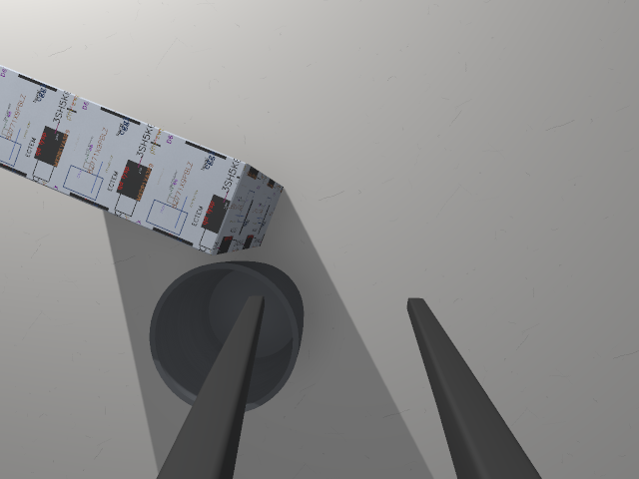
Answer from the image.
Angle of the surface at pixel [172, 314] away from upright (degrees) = 3
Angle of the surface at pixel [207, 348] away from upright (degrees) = 6
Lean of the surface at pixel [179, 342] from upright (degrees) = 4
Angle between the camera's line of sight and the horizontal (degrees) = 85
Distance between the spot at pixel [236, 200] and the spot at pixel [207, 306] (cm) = 15
